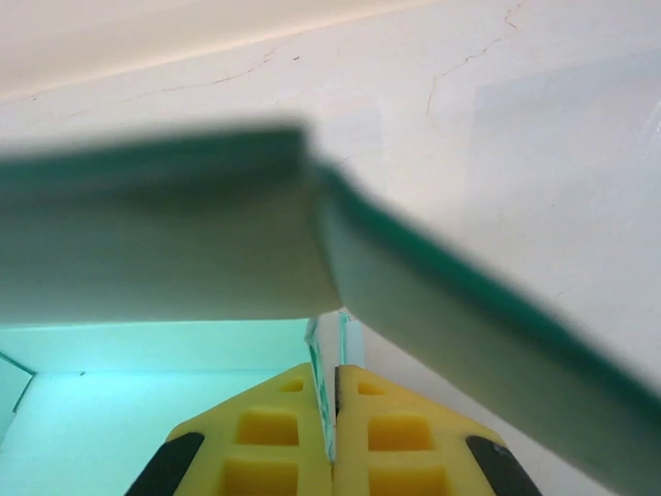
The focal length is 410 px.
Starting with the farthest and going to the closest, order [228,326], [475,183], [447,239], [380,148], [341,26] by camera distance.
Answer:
[341,26]
[380,148]
[475,183]
[447,239]
[228,326]

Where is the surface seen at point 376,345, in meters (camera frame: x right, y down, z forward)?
(0.021, 0.042, 0.177)

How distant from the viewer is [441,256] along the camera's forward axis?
20.3 centimetres

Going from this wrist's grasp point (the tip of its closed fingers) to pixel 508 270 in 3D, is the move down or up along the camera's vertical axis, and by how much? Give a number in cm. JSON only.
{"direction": "up", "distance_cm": 2.3}

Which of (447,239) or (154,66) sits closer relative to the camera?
(447,239)

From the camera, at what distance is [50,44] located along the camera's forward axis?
0.418m

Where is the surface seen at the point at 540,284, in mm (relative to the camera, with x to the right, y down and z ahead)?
(96, 17, 184)

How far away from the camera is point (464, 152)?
0.821 feet

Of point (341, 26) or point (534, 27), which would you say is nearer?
point (534, 27)

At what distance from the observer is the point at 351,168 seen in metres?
0.257

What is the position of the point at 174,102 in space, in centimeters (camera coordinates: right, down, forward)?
(-13.5, -12.7, 35.3)

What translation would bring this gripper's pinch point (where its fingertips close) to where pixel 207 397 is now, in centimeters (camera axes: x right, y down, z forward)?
(-5.1, 2.7, 7.0)

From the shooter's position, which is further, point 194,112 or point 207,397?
point 194,112

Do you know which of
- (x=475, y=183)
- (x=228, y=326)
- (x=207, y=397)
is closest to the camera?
(x=228, y=326)

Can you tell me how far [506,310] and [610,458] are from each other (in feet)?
0.210

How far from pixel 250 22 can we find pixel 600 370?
435mm

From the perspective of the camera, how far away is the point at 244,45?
0.407 meters

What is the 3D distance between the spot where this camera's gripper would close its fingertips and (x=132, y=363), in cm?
11.4

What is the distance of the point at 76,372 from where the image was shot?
0.180 meters

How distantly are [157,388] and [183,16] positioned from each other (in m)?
0.392

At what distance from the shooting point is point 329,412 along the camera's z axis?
2.83 inches

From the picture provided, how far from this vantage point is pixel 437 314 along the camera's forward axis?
187 millimetres

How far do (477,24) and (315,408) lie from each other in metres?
0.388

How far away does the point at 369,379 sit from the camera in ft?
0.278

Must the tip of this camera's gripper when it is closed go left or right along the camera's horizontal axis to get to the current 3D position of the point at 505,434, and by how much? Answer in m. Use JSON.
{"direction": "right", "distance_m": 0.063}

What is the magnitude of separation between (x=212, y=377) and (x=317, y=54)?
308 mm

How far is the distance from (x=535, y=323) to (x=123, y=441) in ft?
0.582
